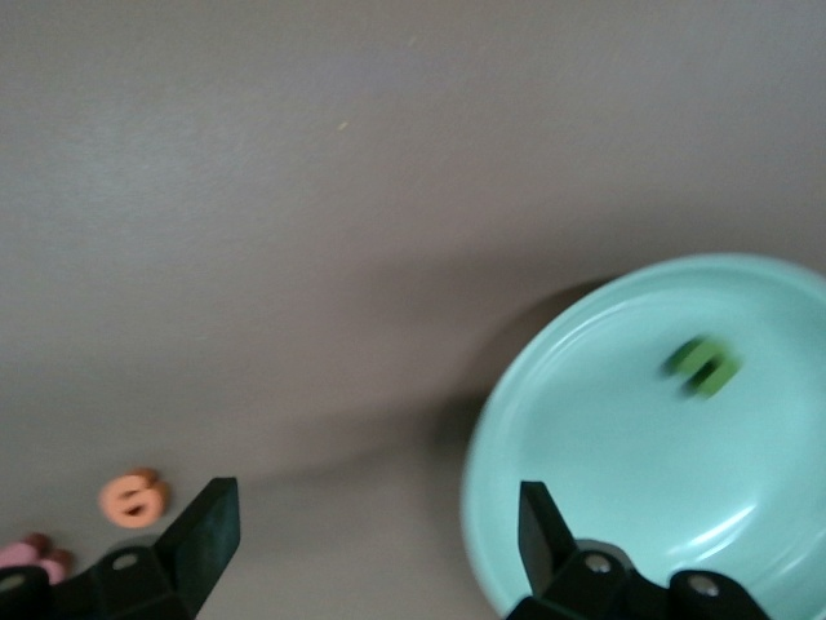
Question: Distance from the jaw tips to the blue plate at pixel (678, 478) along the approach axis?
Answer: The blue plate at pixel (678, 478): 7.2 cm.

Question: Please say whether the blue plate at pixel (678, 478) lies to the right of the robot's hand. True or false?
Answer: true

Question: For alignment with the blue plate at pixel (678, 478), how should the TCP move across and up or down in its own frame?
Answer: Go 13.8 cm right and 2.9 cm down.

